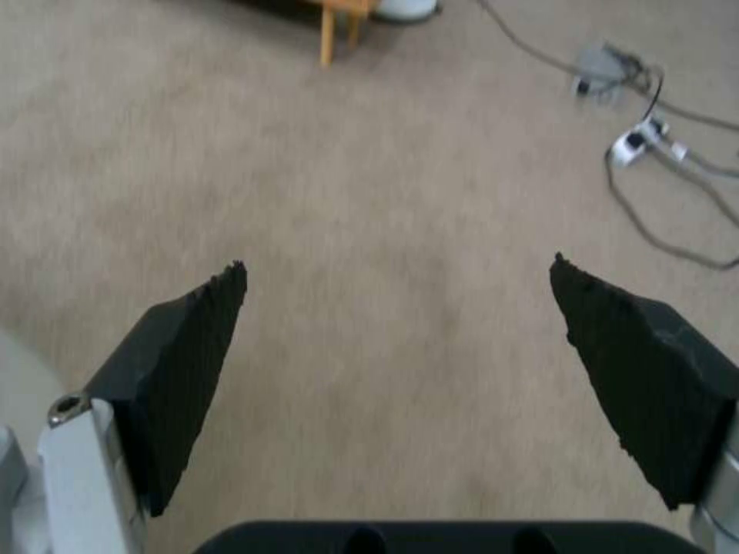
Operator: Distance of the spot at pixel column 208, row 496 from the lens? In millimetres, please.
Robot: About 488 millimetres from the camera.
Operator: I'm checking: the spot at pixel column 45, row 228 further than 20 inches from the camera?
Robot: yes
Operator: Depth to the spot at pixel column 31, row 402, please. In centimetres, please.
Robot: It's roughly 53.2 centimetres from the lens.
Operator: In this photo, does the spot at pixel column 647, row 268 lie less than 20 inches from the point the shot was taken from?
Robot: no
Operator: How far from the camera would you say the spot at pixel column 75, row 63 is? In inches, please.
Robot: About 41.7 inches.
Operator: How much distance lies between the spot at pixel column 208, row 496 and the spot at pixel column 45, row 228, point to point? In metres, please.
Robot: Close to 0.541 metres.
